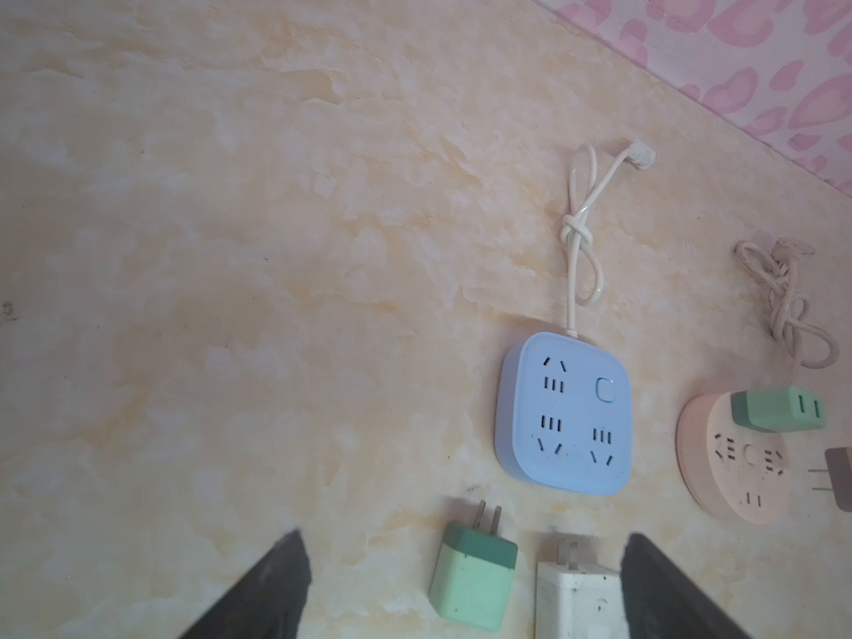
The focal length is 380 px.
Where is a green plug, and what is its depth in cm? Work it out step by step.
Pixel: (779, 408)
Edges: (776, 387), (780, 432)
Apparent size = √((780 − 776)² + (432 − 387)²) = 45 px
Real size ≈ 3.4 cm
Depth = focal length × real size / apparent size = 380 × 3.4 / 45 = 28.7 cm
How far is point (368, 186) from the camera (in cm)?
28.2
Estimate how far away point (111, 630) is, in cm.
17.6
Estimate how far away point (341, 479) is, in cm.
22.7
